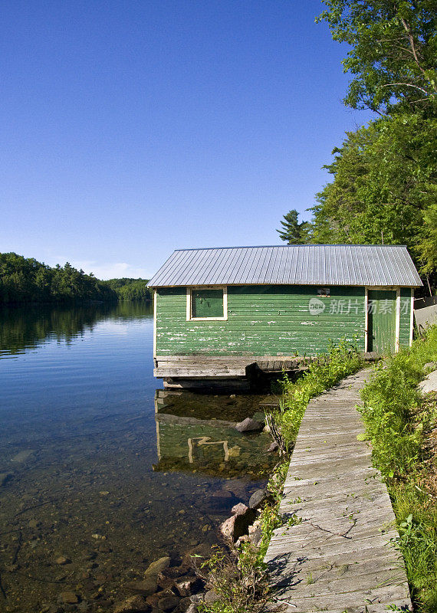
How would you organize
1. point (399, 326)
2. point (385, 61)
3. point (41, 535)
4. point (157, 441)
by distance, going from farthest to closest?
point (385, 61), point (399, 326), point (157, 441), point (41, 535)

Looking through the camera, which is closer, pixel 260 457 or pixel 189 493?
pixel 189 493

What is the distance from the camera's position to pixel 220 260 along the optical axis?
16.8 m

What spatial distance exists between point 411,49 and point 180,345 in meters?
15.6

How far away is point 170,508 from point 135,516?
1.96ft

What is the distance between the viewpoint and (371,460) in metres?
5.54

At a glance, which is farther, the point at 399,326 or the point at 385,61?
the point at 385,61

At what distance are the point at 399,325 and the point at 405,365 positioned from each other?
19.7 ft

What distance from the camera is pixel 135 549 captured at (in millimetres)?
6215

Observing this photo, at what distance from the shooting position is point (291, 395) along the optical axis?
10852 millimetres

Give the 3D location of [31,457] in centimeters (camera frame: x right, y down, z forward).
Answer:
(-434, 351, 1005)

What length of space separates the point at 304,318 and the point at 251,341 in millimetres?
2008

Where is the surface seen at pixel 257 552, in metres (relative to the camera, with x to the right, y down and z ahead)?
(0.37, 2.31, 4.07)

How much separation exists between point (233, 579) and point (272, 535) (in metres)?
0.77

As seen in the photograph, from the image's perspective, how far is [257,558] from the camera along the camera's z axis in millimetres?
3812

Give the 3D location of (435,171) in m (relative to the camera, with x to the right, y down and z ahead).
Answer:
(9.30, -5.79, 18.58)

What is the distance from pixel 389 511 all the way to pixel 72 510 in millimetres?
5405

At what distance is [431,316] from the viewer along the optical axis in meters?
15.4

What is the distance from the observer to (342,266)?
1536cm

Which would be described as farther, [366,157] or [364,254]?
[366,157]

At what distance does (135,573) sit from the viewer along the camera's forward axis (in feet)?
18.6

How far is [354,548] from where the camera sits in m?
3.83

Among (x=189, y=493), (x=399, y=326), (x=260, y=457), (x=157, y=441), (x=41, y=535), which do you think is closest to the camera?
(x=41, y=535)
